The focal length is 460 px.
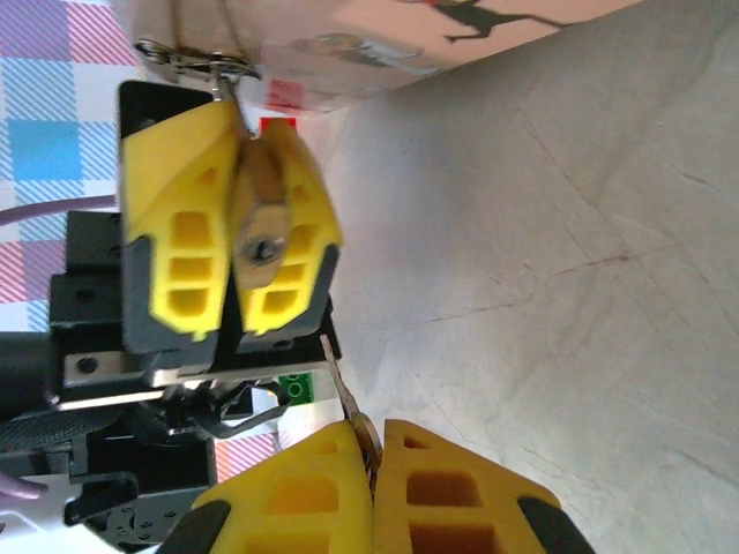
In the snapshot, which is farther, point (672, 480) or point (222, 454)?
point (222, 454)

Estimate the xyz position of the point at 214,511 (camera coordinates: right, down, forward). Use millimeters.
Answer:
(-20, 32, 61)

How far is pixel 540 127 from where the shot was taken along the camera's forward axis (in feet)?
0.43

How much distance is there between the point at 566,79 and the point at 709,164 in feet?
0.15

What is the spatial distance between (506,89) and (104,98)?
2.397ft

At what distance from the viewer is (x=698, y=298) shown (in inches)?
3.68

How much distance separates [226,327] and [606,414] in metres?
0.12

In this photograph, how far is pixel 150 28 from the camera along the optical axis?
0.403 feet

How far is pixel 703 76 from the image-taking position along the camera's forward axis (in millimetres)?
89

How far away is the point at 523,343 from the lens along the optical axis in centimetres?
14.6

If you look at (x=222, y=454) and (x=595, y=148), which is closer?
(x=595, y=148)

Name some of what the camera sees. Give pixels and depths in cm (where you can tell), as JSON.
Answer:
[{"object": "padlock", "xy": [263, 225], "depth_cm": 10.6}, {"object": "key", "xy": [344, 387]}]

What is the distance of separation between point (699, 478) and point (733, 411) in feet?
0.06

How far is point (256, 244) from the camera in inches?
4.34

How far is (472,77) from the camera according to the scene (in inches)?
6.31

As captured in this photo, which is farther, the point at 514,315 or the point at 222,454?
the point at 222,454

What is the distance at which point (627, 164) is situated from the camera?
10.6 cm

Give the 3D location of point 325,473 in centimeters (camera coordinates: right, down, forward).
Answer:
(-0.6, 3.1, 7.1)
